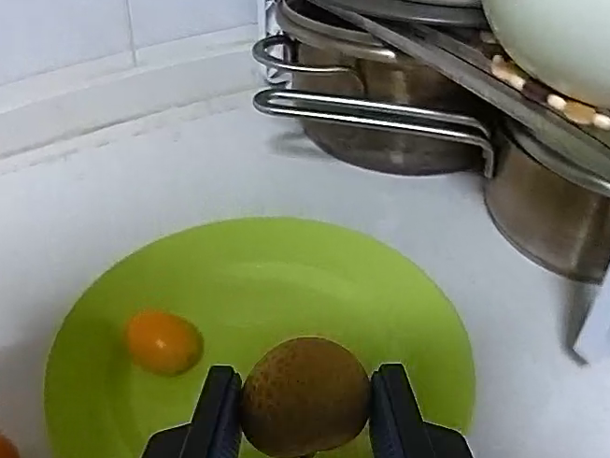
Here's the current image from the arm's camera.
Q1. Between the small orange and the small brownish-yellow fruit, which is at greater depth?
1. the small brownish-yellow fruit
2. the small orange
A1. 2. the small orange

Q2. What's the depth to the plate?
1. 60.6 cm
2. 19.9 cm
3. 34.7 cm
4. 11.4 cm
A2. 3. 34.7 cm

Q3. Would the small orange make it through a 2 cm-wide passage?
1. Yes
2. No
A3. 2. No

